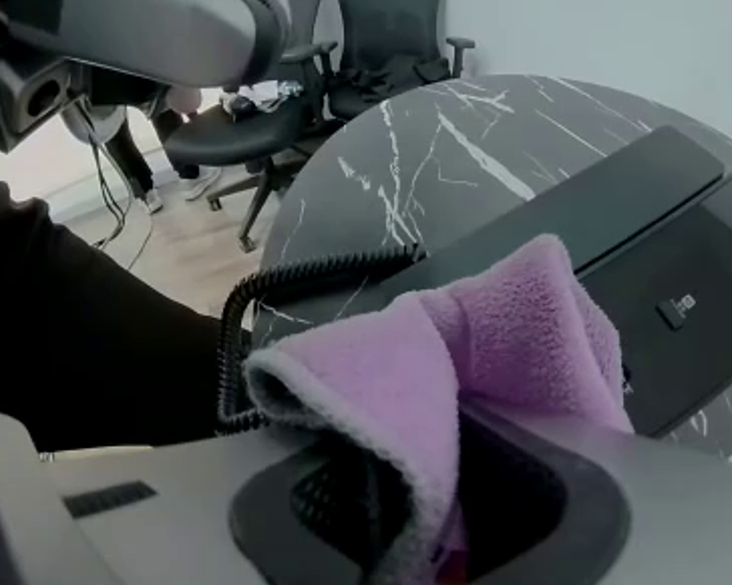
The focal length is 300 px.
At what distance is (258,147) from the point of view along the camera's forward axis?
2.909 feet

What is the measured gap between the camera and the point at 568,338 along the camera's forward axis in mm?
86

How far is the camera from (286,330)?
0.591ft

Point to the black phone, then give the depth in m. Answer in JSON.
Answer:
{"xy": [670, 252], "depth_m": 0.085}

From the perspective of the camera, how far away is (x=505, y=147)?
0.871ft

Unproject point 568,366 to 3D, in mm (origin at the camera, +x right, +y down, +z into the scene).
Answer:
(64, 26, 85)

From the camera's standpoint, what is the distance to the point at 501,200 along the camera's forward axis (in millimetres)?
221

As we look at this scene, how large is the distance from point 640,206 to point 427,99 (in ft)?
1.121

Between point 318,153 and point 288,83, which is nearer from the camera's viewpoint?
point 318,153

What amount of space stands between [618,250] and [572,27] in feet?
2.989

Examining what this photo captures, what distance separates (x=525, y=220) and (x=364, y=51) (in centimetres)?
141.8

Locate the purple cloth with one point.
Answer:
(475, 340)

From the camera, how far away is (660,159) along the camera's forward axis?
0.097 m

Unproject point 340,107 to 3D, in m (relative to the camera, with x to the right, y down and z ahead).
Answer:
(-0.114, -0.656, 0.984)

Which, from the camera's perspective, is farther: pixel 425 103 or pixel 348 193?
pixel 425 103

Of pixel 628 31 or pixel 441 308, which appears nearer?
pixel 441 308

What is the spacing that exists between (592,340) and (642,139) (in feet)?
0.392

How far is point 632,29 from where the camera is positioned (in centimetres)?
35.7

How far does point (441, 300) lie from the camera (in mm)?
116
